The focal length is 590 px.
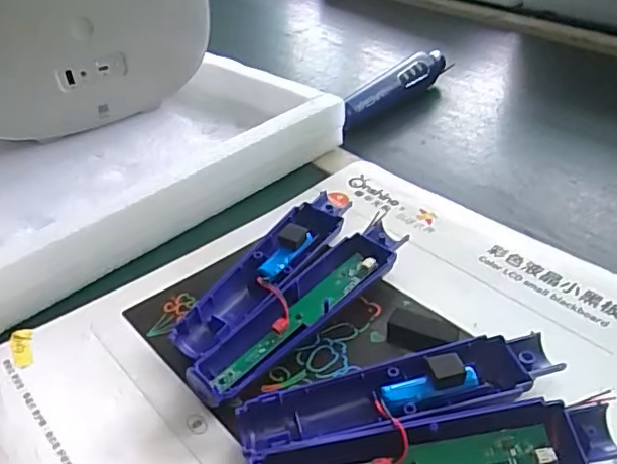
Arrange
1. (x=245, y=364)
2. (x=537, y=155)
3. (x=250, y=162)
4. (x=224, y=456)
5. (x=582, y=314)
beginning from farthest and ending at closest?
(x=537, y=155) > (x=250, y=162) > (x=582, y=314) > (x=245, y=364) > (x=224, y=456)

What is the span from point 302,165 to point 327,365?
0.231 m

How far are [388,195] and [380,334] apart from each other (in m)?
0.157

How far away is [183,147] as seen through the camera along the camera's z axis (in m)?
0.507

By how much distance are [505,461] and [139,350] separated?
0.694 ft

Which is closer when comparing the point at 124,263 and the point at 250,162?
the point at 124,263

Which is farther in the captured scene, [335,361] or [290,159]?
[290,159]

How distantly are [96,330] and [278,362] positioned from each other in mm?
120

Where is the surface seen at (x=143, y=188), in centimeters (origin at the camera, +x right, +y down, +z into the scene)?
(-11.8, -3.1, 41.8)

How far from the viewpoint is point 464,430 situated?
28.5 centimetres

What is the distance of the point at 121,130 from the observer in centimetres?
55.7

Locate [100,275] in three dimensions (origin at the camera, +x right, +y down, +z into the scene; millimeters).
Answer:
(-146, 31, 410)

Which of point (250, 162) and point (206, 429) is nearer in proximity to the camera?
point (206, 429)

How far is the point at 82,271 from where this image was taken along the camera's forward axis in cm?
39.6

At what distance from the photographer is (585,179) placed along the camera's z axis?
0.523m

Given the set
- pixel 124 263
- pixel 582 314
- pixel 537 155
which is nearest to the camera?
pixel 582 314

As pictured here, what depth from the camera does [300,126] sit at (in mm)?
505

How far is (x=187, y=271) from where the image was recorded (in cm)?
41.3

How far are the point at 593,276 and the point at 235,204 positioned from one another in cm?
27.2

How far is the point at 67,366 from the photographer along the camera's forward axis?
343 millimetres

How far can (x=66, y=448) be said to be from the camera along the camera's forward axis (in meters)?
0.302

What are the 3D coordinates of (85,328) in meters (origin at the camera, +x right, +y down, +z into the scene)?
(-0.141, 0.061, 0.369)
